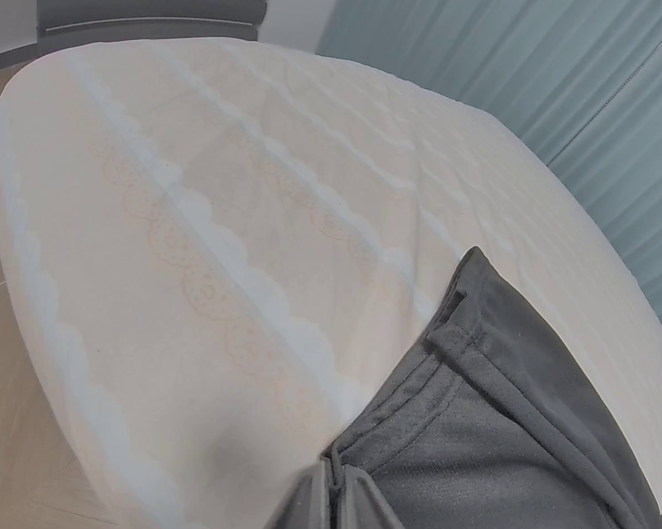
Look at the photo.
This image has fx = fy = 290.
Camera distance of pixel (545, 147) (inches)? 49.3
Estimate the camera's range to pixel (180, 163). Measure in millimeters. 150
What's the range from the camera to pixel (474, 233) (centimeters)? 24.1
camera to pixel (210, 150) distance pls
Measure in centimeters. 16.7
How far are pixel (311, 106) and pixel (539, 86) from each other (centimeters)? 159.7
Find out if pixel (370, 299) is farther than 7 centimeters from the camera yes
